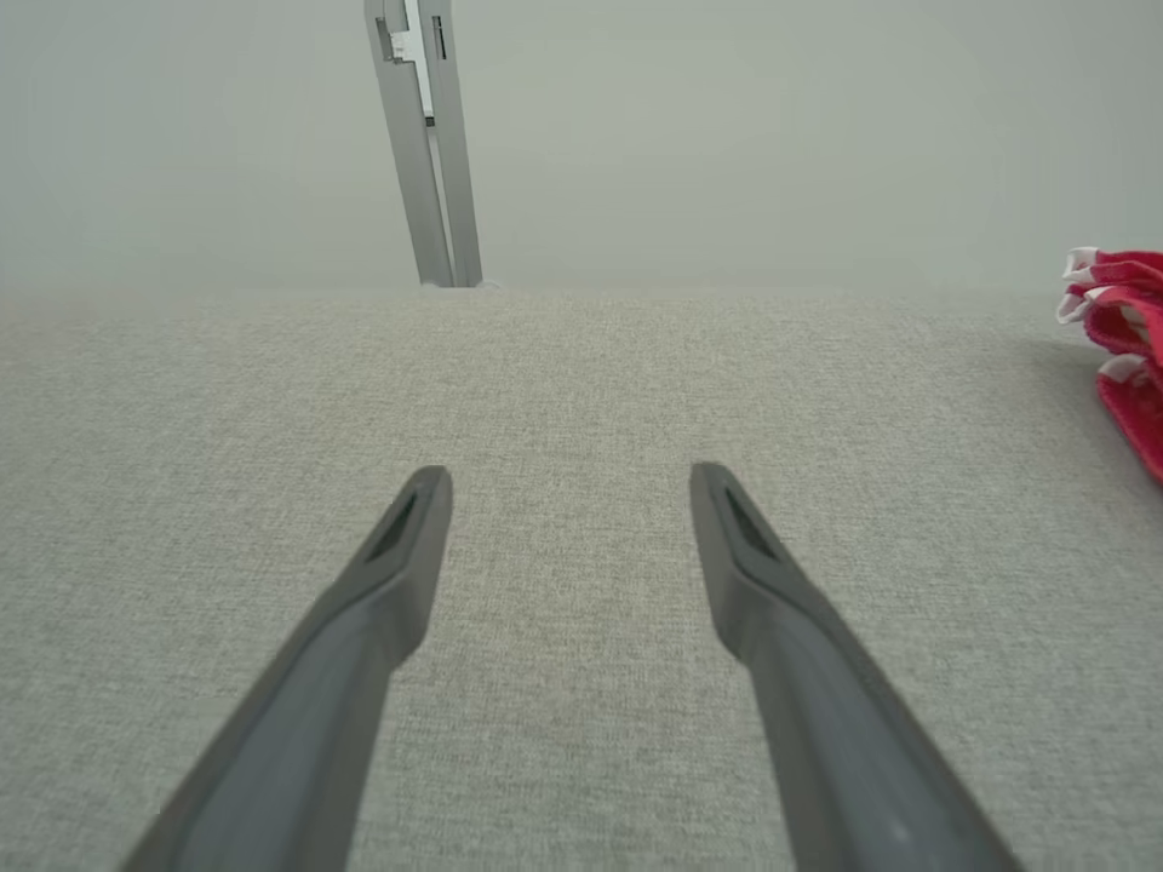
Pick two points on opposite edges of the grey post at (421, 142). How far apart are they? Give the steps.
Real size ≈ 7.8 cm
Endpoints: (391, 146), (464, 138)
Size in pixels = √((464 − 391)² + (146 − 138)²) = 73 px
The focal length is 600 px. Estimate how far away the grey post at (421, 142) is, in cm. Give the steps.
Depth = focal length × real size ÷ size in pixels = 600 × 7.8 ÷ 73 = 64.1 cm
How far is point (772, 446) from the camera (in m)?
0.24
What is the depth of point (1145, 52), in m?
0.49
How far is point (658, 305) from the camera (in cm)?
35.4
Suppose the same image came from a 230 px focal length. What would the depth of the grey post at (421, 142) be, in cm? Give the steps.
Depth = focal length × real size ÷ size in pixels = 230 × 7.8 ÷ 73 = 24.6 cm
